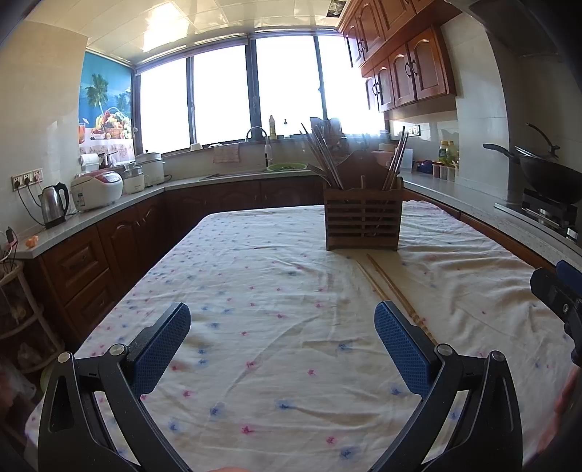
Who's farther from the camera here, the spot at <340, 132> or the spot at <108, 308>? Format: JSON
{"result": "spot at <340, 132>"}

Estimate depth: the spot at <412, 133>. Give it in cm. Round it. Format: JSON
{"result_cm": 149}

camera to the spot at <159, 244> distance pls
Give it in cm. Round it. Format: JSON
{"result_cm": 137}

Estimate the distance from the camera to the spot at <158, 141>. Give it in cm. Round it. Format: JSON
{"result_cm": 199}

